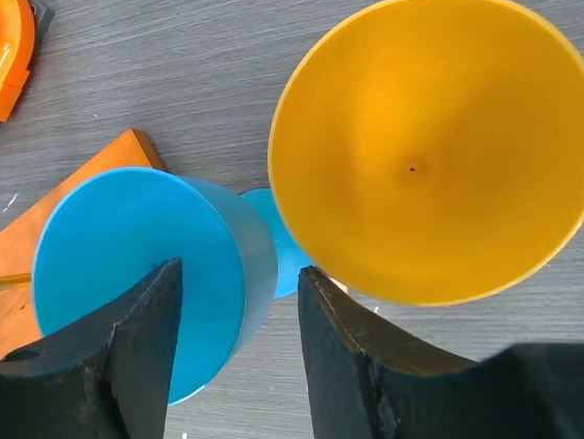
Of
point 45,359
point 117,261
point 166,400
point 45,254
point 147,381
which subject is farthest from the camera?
point 117,261

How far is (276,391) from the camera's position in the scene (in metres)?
0.310

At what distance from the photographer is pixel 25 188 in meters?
0.358

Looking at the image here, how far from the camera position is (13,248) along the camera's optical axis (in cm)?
33.8

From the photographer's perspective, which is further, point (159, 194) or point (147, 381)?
point (159, 194)

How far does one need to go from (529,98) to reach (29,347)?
0.142m

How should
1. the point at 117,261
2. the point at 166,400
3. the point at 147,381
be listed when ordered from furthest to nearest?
1. the point at 117,261
2. the point at 166,400
3. the point at 147,381

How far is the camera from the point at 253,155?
1.016 ft

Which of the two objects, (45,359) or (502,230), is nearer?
(45,359)

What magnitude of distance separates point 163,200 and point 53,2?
28.0 centimetres

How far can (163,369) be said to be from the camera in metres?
0.119

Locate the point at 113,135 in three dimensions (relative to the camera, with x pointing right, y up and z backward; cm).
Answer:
(-13.8, 6.5, -33.6)

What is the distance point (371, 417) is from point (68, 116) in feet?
1.174

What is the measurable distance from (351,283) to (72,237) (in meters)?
0.105

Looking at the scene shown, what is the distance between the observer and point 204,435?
323 mm

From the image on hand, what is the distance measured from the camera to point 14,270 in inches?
13.33

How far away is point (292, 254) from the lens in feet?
0.931

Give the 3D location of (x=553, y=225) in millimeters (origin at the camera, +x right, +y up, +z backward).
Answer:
(67, -2, -123)

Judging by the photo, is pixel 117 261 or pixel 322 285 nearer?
pixel 322 285

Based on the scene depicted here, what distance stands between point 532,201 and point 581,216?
0.021m

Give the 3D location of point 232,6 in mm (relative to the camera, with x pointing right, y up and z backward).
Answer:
(-42, 148, -311)

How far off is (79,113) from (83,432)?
13.14 inches

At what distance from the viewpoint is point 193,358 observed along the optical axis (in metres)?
0.167
